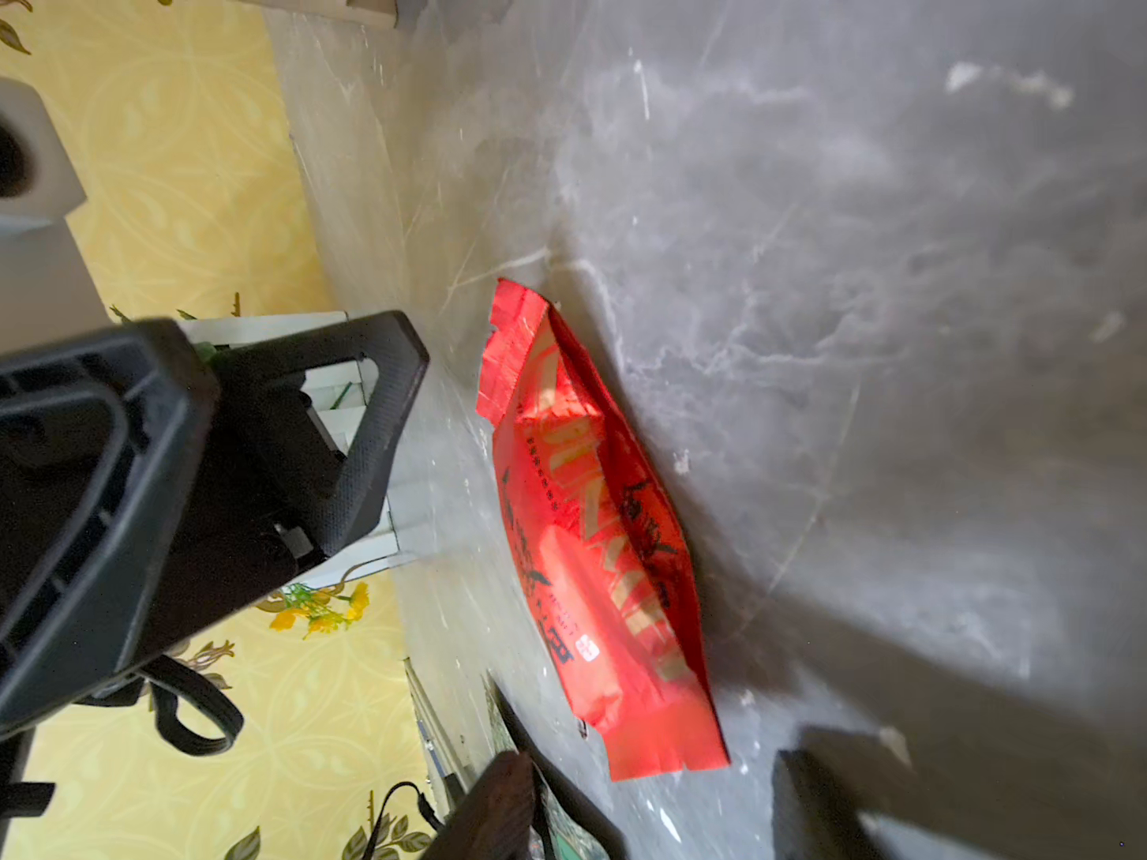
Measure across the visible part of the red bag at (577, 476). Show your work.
True size ~ 11.3 cm
Edges: (522, 286), (663, 772)
Size in pixels = sqrt((663 - 522)**2 + (772 - 286)**2) = 506 px
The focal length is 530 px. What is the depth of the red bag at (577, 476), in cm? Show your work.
Distance from the camera = focal length * true size / size in pixels = 530 * 11.3 / 506 = 11.8 cm
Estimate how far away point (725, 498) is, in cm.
9.9
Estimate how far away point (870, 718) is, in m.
0.08
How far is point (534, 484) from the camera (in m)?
0.12
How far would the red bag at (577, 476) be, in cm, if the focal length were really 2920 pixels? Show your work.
Distance from the camera = focal length * true size / size in pixels = 2920 * 11.3 / 506 = 65.2 cm
